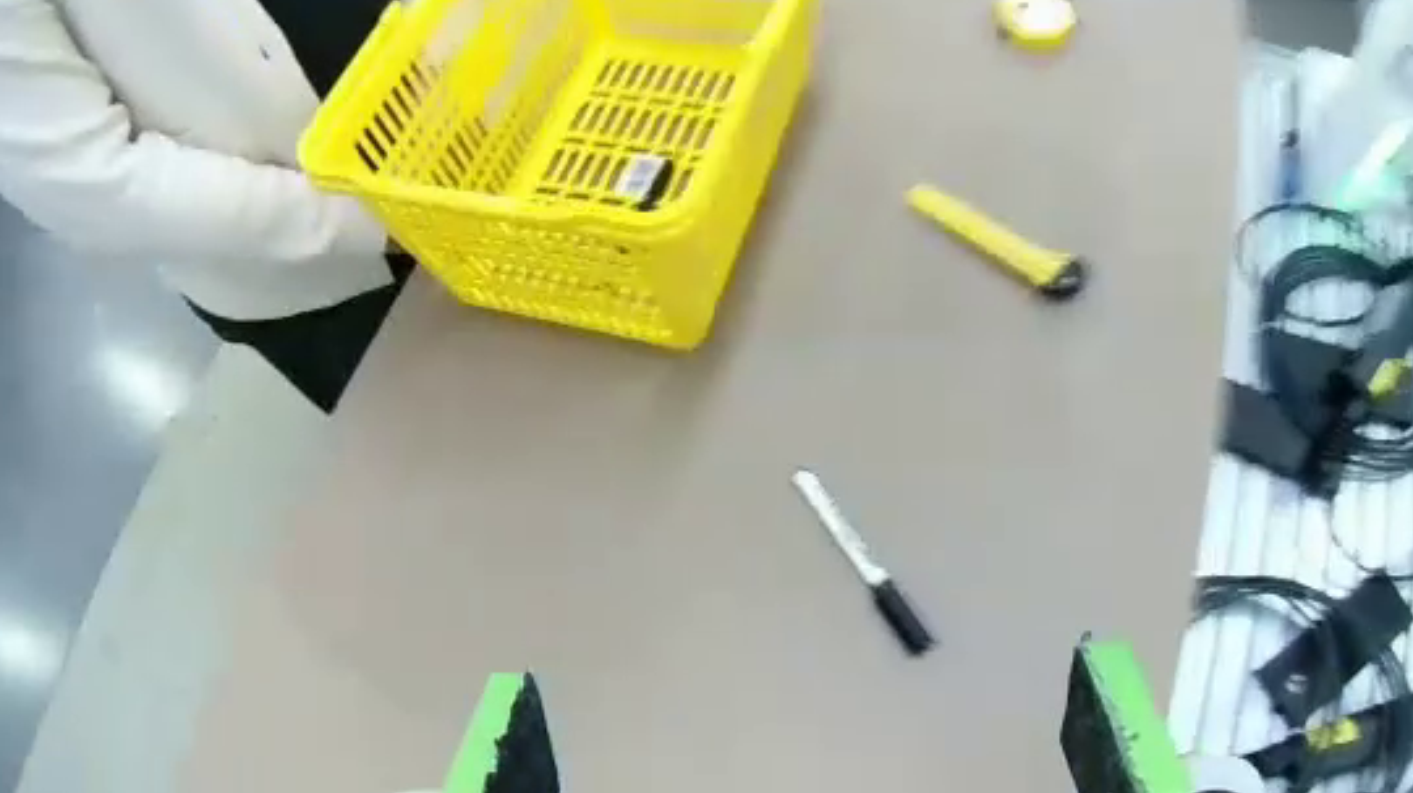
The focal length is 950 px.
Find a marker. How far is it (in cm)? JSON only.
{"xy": [862, 566], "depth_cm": 55.8}
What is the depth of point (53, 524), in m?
1.61
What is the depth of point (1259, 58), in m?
0.94
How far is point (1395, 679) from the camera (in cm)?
58.3
